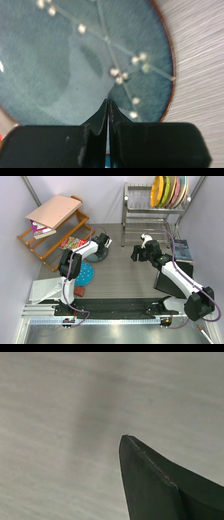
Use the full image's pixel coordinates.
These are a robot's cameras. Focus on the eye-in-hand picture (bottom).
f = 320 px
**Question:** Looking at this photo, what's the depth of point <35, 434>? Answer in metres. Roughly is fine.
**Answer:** 0.31 m

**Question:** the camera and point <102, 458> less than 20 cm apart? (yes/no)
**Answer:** no

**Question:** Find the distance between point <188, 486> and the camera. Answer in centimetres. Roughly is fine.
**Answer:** 9 cm

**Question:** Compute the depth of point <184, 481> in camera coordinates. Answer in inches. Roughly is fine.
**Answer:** 4 in

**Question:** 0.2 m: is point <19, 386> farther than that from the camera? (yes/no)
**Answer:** yes

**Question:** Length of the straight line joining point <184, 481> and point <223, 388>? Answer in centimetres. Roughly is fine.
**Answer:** 21 cm

